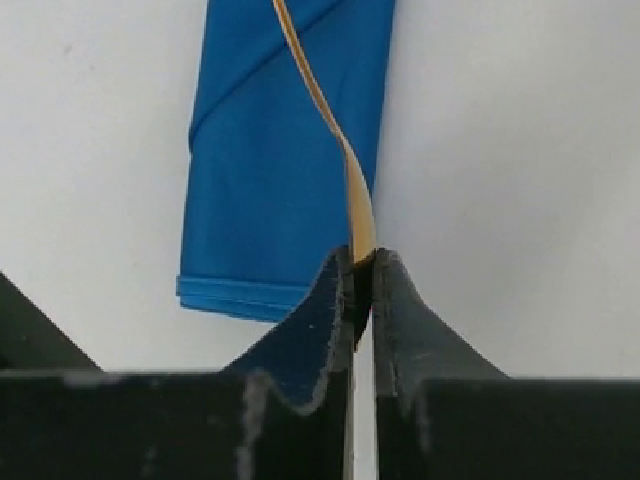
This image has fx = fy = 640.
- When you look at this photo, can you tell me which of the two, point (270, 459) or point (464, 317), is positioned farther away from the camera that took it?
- point (464, 317)
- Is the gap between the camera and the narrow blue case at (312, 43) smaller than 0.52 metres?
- yes
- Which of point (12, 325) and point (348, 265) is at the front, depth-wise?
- point (348, 265)
